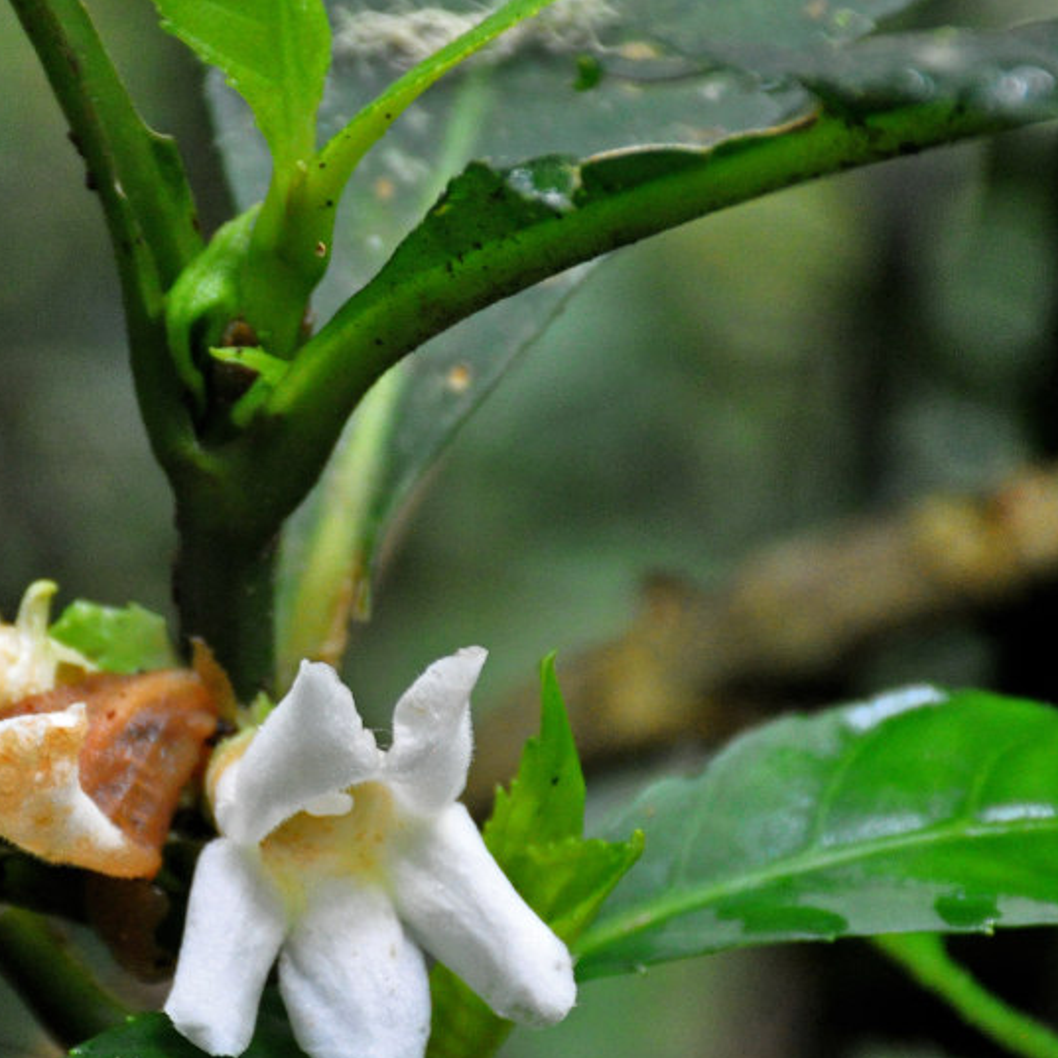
Q: What's the 3D distance the white petal located at 359,991 to the white flower located at 359,885 in cm? Digits only.
A: 0.7
Q: Measure longest side of the flower petal located at 227,950. Use cm. Digits only.
A: 1.1
Q: The small green leaflet located at 534,867 from the flower petal located at 227,950, distance in cm? Digits only.
A: 2.2
